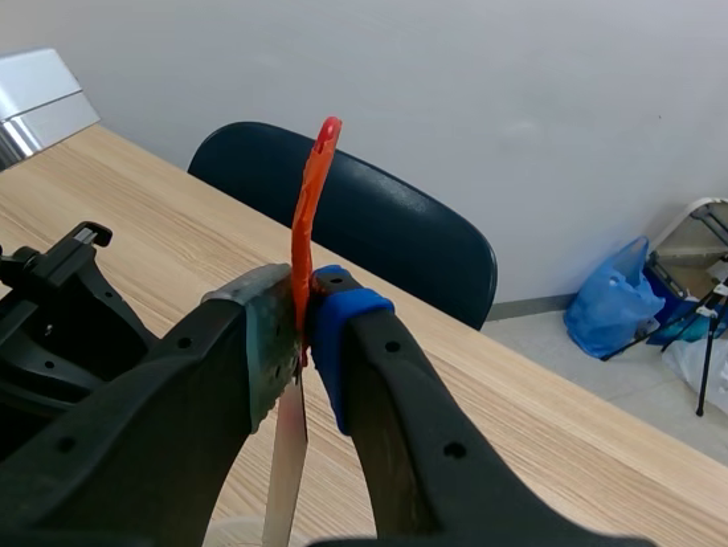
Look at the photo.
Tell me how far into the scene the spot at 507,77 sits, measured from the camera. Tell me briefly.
The estimated depth of the spot at 507,77 from the camera is 117.1 cm.
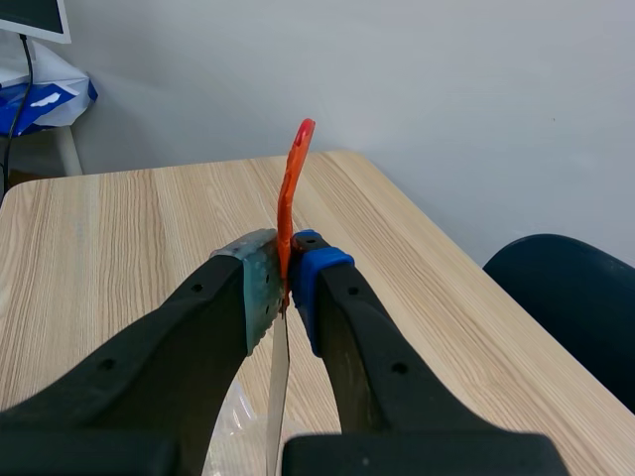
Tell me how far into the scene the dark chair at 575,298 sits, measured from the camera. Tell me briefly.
The estimated depth of the dark chair at 575,298 from the camera is 47.0 cm.
